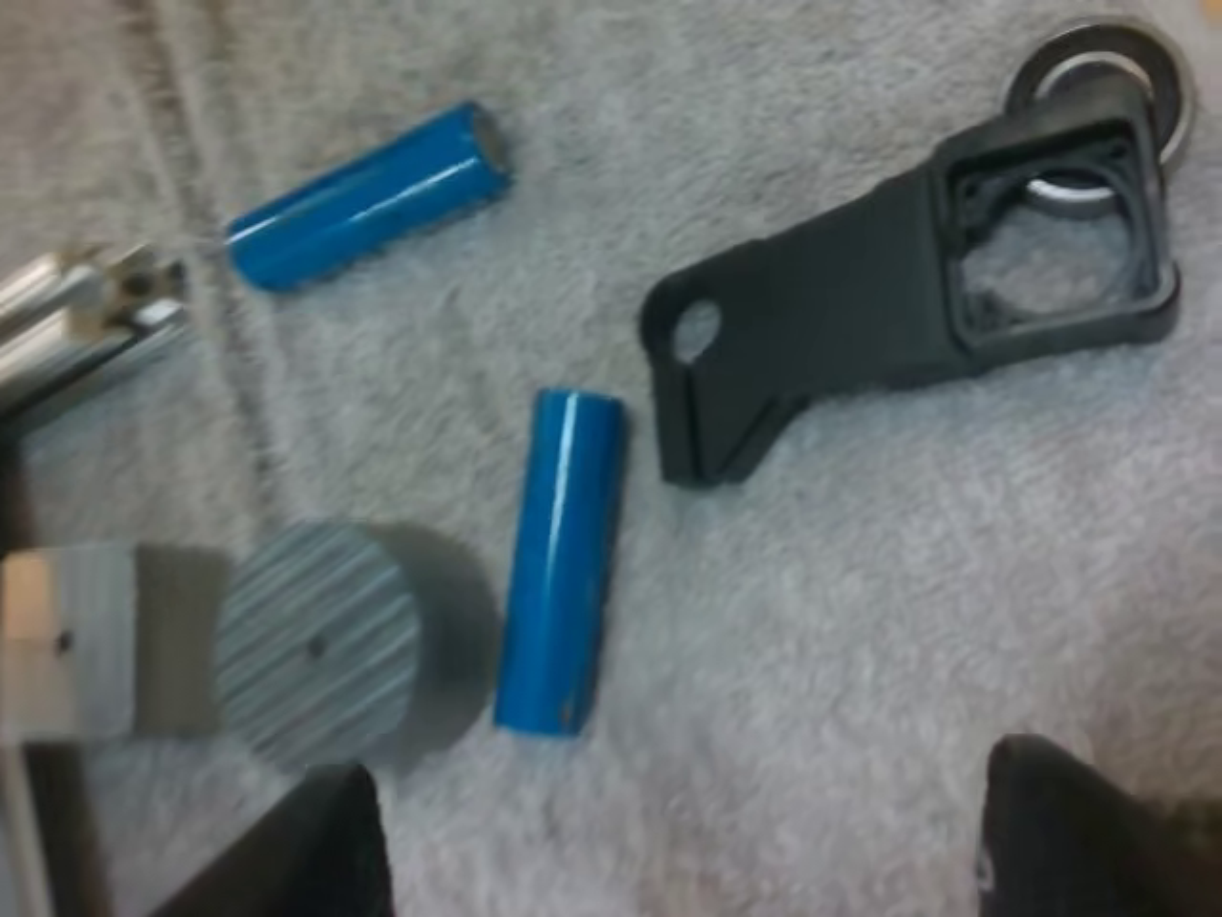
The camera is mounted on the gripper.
quick check: the black bracket or the blue cylinder near (447, 167) closer to cam? Tell me briefly. Answer: The black bracket is closer.
What is the true length of the blue cylinder near (447, 167), not its size in pixels? Give it in inches. Round it. Tell me briefly. Answer: close to 3 inches
Estimate how far from the lens the ribbed round disc is. Give it in inches. Round it. Tell me briefly. Answer: I'd estimate 9 inches.
